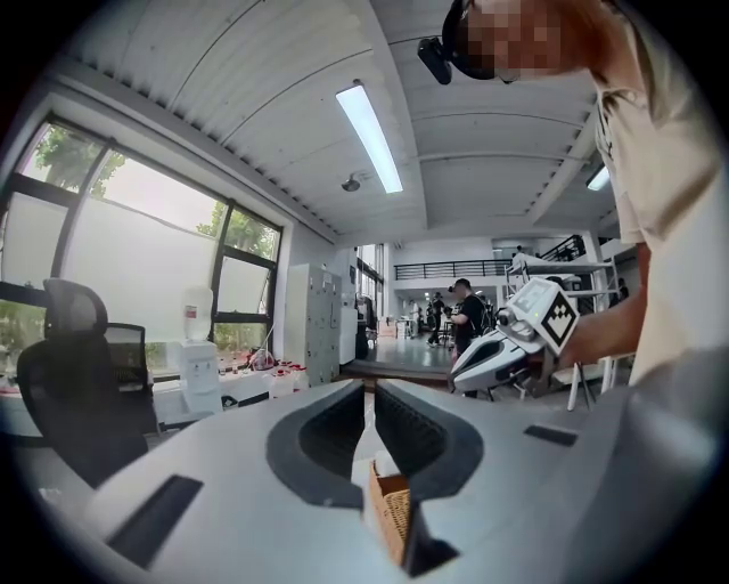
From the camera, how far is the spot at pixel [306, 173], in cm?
192.7 centimetres
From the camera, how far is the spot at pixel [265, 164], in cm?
166.8 centimetres
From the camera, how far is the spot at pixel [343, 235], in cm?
366.8 centimetres
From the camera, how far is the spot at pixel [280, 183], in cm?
203.6 centimetres
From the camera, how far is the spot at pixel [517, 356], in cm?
17.0 centimetres
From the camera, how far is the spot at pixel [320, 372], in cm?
241.9 centimetres
